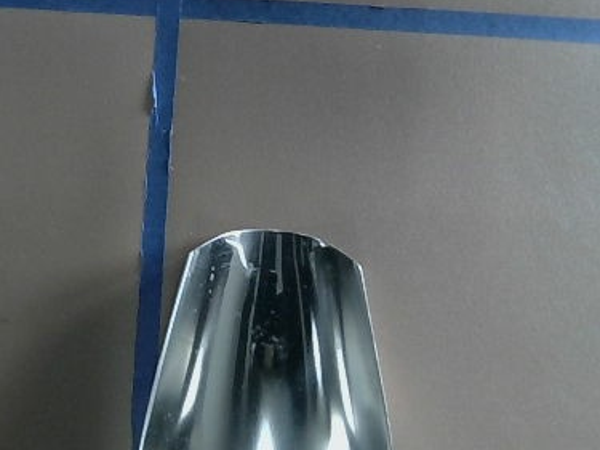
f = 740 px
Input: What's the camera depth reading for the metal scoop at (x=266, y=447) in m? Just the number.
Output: 0.294
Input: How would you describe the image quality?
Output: The picture is a bit soft and grainy, with fairly dim lighting.
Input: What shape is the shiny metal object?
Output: It is curved like a trough and narrows toward its far end.
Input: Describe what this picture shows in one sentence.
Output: A shiny, curved metal piece like a scoop reaches in from the bottom edge over a plain brownish-grey surface marked with strips of blue tape.
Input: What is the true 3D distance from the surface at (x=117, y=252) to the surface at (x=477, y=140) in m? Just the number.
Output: 0.161
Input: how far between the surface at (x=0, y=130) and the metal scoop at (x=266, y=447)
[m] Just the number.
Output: 0.173
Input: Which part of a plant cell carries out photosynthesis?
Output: The chloroplast
